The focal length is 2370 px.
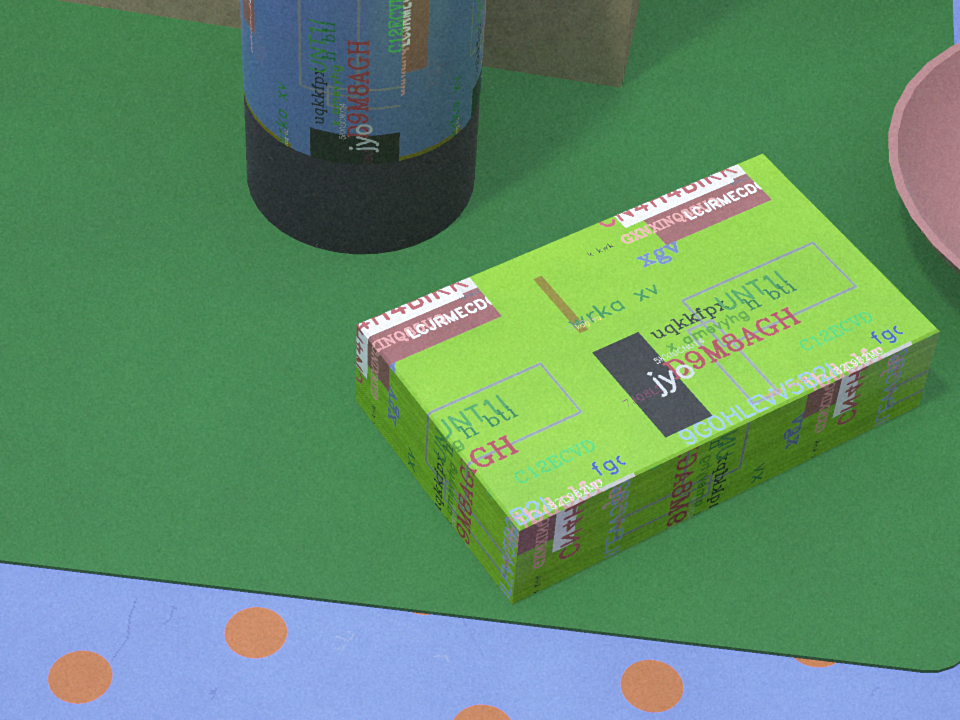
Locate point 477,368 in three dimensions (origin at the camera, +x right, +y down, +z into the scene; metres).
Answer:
(-0.001, 0.002, 0.686)

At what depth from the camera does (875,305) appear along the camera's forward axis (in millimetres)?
710

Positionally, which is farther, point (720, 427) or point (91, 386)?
point (91, 386)

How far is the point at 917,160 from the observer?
2.543 ft

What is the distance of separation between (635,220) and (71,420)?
18.2 centimetres

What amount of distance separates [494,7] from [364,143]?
0.104 meters

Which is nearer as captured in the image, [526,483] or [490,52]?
[526,483]

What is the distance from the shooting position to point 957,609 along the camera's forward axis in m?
0.681

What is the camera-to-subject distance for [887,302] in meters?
0.711

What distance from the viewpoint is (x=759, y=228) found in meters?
0.730

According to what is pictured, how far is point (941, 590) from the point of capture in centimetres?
68.5

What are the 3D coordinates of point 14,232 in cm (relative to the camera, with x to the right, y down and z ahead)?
(-15.0, -4.1, 76.4)

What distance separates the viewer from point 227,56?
82.5 centimetres

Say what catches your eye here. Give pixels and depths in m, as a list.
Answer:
- box (639, 372): 0.688 m

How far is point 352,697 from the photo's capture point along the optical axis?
0.653 metres

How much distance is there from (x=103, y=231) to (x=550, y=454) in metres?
0.186

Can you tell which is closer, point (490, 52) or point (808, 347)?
point (808, 347)

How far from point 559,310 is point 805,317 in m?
0.073
